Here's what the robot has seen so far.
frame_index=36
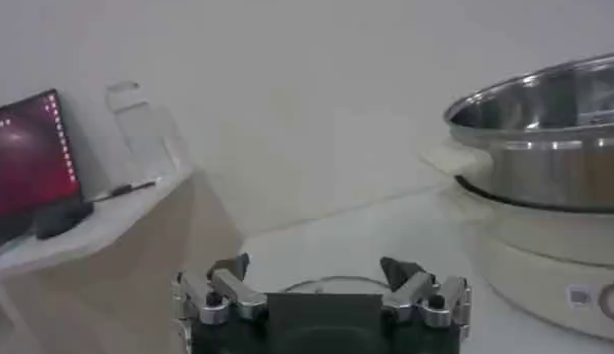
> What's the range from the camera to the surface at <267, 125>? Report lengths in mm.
around 743 mm
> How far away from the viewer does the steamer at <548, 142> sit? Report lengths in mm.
around 282 mm
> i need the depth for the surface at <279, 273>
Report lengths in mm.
around 617 mm
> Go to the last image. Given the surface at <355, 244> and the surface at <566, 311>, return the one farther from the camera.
the surface at <355, 244>
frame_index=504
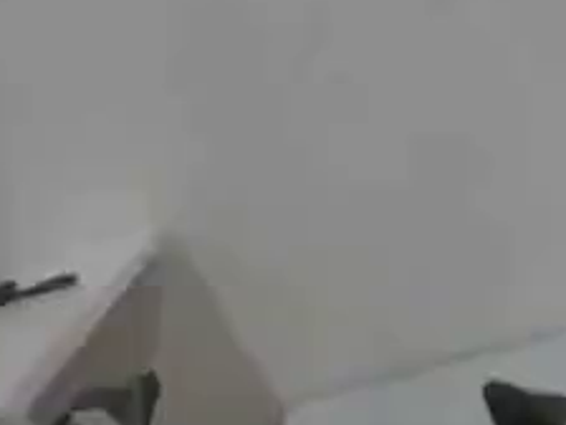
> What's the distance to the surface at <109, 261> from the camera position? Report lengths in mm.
around 717 mm
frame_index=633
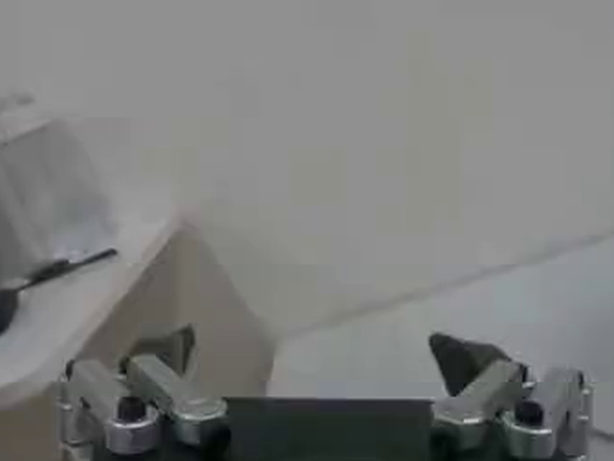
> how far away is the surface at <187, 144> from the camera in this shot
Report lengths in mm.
around 732 mm
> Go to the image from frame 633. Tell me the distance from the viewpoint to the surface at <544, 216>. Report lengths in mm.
around 715 mm
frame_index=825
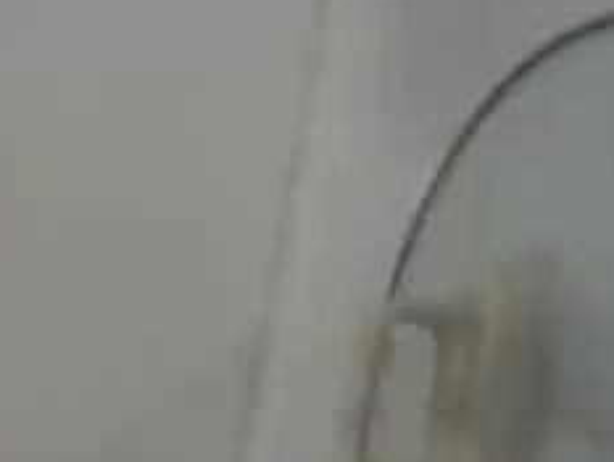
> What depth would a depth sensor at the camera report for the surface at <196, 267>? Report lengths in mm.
around 659 mm
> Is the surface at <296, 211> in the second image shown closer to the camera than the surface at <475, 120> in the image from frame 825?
no
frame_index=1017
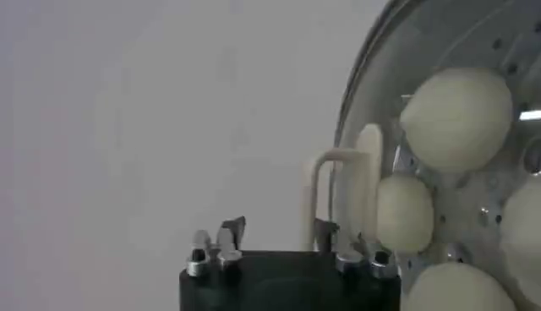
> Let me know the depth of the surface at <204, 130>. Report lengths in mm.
around 525 mm
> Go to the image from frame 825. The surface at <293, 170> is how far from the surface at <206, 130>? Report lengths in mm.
around 72 mm
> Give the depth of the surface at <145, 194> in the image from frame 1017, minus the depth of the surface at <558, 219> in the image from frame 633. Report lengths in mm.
-197 mm
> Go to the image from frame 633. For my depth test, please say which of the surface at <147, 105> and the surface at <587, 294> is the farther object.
the surface at <147, 105>
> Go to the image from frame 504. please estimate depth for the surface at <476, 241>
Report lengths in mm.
around 733 mm
